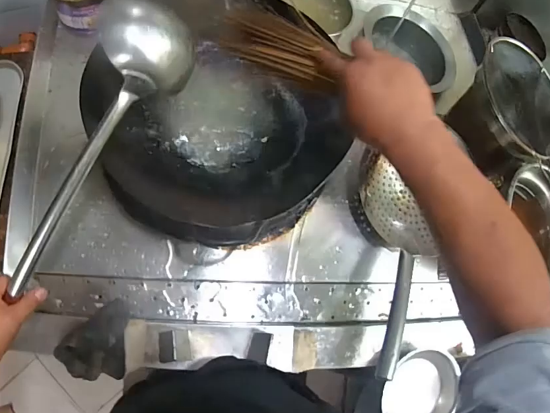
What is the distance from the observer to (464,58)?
92.1cm

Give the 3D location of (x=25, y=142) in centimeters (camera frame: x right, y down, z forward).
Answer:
(-48.1, -13.7, 68.5)

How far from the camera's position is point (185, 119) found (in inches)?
27.04

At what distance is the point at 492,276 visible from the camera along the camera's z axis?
12.36 inches

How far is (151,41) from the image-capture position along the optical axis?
1.320 ft

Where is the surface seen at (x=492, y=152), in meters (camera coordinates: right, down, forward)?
(0.491, -0.119, 0.794)

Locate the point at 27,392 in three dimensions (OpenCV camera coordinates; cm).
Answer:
(-86.4, 69.3, 116.3)

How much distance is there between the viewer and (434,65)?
940 millimetres

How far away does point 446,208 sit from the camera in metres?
0.330

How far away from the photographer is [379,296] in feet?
2.542

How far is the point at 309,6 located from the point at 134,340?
73.3cm

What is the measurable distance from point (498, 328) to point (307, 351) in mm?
410

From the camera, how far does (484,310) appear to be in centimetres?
32.1

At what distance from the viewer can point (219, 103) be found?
70.7cm

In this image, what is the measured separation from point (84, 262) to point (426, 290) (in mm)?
681
